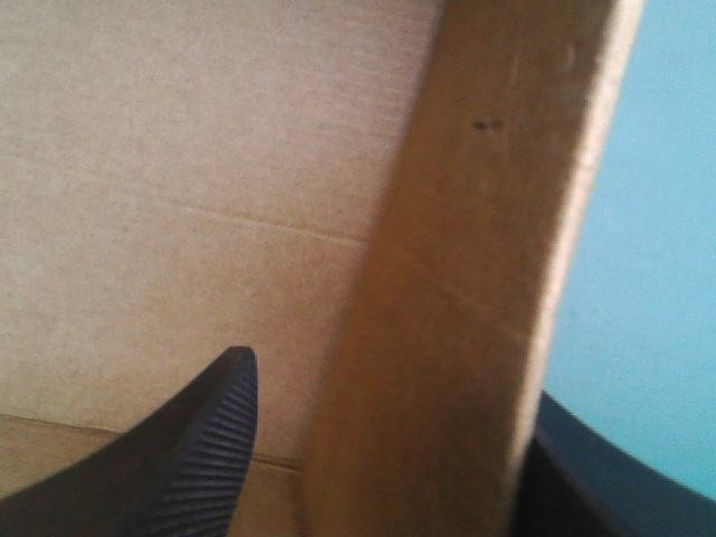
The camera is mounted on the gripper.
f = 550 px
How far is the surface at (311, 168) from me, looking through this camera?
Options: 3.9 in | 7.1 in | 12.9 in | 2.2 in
7.1 in

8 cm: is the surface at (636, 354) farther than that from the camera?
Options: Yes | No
Yes

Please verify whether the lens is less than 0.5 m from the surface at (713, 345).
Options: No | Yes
Yes

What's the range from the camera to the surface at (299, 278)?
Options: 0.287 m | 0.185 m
0.185 m

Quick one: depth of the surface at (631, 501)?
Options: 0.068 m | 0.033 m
0.068 m

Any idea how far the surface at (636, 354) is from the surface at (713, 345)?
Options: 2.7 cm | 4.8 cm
2.7 cm

